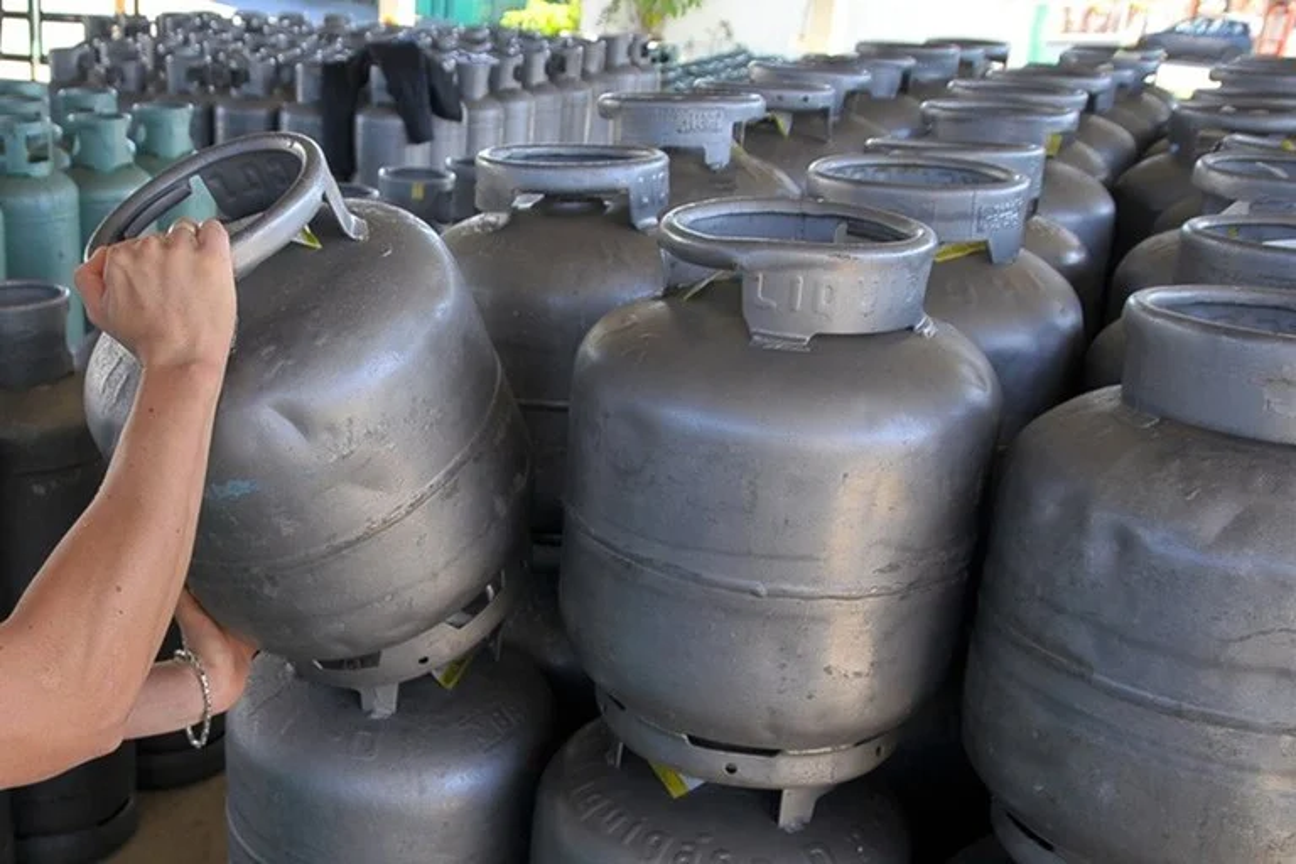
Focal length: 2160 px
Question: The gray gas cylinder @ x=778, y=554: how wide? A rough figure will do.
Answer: 32cm.

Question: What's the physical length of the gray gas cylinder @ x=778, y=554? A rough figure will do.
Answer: 46cm.

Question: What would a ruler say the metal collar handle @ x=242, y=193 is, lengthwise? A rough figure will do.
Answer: 20cm.

